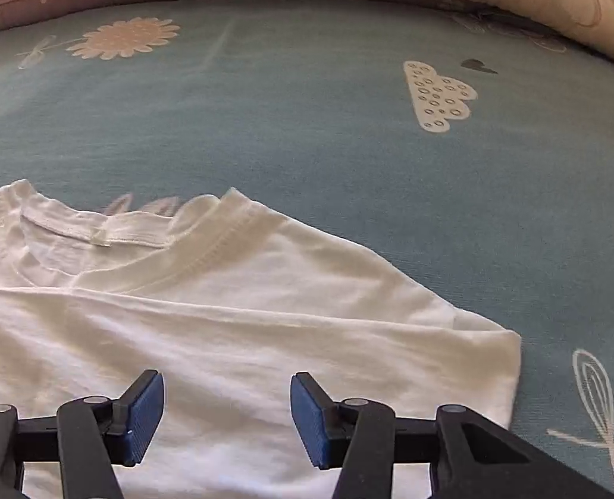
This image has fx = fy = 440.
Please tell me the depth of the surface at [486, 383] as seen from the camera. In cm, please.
19.3 cm

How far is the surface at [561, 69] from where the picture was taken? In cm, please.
46.6 cm

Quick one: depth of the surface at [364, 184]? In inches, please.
11.3 in

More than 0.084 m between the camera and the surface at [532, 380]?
Yes

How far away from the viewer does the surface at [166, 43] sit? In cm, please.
46.8 cm

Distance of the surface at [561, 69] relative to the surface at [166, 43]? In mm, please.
492 mm

